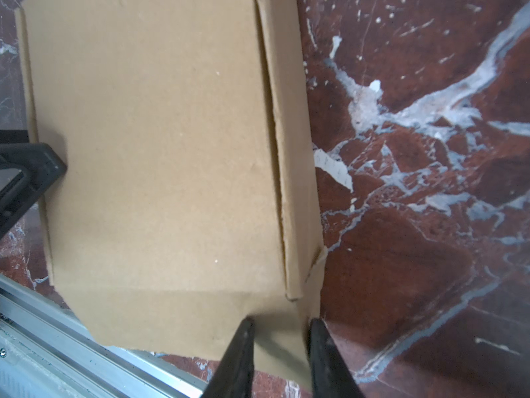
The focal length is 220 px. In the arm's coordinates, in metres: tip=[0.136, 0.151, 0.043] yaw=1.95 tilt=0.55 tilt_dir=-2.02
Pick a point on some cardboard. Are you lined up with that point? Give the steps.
Cardboard: pixel (168, 94)
Where the gripper would land: (280, 328)
Error right in the picture ≈ -0.044 m
Error up in the picture ≈ 0.091 m
Picture right, in the arm's axes = (cos(yaw), sin(yaw)) = (cos(1.95), sin(1.95)) = (-0.370, 0.929)
Picture up, in the arm's axes = (-sin(yaw), cos(yaw)) = (-0.929, -0.370)
Move = error right * picture right + error up * picture up = -0.044 * (-0.370, 0.929) + 0.091 * (-0.929, -0.370) = (-0.068, -0.075) m
Goal = tip + move = (0.136, 0.151) + (-0.068, -0.075) = (0.068, 0.076) m
Length of the move = sqrt((-0.068)^2 + (-0.075)^2) = 0.101 m
Lined up (within 0.02 m)? 0.101 >= 0.02, so no
